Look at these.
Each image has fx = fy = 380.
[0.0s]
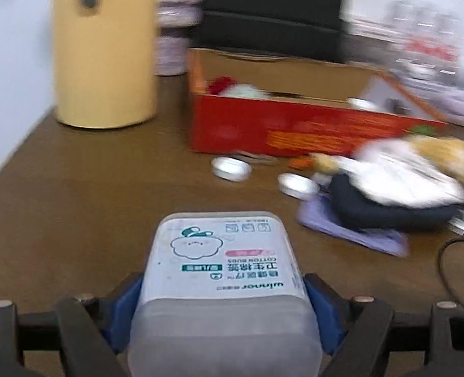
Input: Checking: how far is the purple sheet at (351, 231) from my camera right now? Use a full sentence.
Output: Relative to the camera, the purple sheet at (351, 231) sits at a depth of 32.9 centimeters.
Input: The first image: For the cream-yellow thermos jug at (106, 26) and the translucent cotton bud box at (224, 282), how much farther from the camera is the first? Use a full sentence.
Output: Subtracting the depth of the translucent cotton bud box at (224, 282) from that of the cream-yellow thermos jug at (106, 26) gives 26.5 centimeters.
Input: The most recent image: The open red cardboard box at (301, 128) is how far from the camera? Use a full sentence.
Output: Along the camera's viewing axis, the open red cardboard box at (301, 128) is 41.7 centimeters out.
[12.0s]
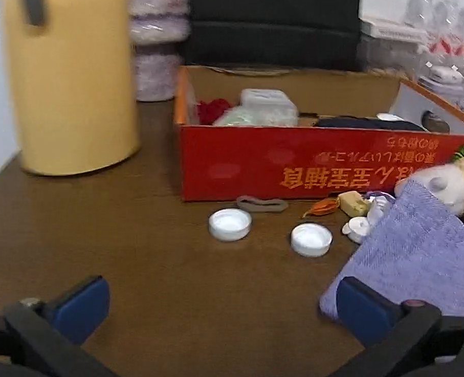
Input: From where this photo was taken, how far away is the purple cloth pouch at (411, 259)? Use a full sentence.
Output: The purple cloth pouch at (411, 259) is at a depth of 25.2 centimeters.
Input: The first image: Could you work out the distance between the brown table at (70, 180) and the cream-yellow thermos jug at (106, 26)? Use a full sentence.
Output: The brown table at (70, 180) and the cream-yellow thermos jug at (106, 26) are 17.7 centimeters apart.
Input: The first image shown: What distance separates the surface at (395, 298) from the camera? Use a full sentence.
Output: The range from the camera to the surface at (395, 298) is 27.2 centimeters.
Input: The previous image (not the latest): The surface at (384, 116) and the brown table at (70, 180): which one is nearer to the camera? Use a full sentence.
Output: In the depth comparison of the surface at (384, 116) and the brown table at (70, 180), the closer one is the brown table at (70, 180).
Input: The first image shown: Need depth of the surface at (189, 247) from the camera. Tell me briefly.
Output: The surface at (189, 247) sits 13.6 centimeters from the camera.
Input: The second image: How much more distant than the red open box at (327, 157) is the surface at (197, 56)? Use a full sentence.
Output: The front-to-back separation from the red open box at (327, 157) back to the surface at (197, 56) is 22.5 centimeters.
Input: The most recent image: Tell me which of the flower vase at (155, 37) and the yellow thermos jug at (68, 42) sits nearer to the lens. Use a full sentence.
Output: In the comparison between the flower vase at (155, 37) and the yellow thermos jug at (68, 42), the closer to the camera is the yellow thermos jug.
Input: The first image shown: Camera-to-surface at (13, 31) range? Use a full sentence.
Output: The camera sees the surface at (13, 31) at a depth of 67.7 centimeters.
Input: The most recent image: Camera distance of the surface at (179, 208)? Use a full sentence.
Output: The distance from the camera to the surface at (179, 208) comes out to 31.7 centimeters.
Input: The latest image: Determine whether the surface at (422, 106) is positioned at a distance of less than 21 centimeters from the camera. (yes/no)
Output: No
